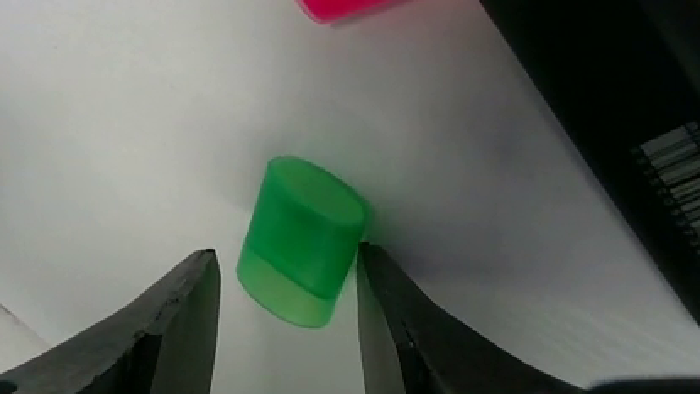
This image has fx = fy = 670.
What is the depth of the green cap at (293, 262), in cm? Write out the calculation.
Actual span ≈ 3.3 cm
Opposite edges: (277, 314), (324, 172)
Span in the image = √((324 - 277)² + (314 - 172)²) = 150 px
Depth = focal length × actual span / span in the image = 670 × 3.3 / 150 = 14.7 cm
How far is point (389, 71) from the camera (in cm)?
13.1
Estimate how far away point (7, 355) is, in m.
0.266
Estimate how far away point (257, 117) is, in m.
0.153
